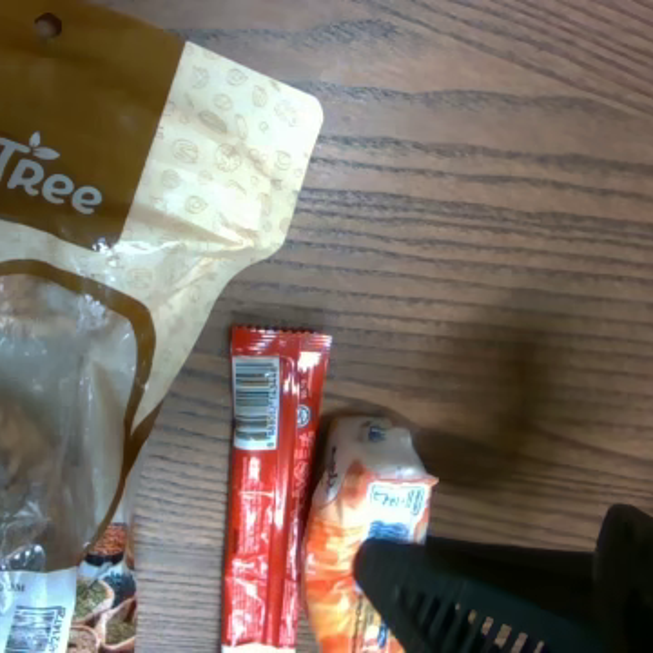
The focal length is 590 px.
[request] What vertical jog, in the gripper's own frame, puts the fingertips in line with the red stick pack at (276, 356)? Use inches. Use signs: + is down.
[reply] 0.9
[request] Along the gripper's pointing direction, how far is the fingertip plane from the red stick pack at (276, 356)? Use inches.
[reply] 4.0
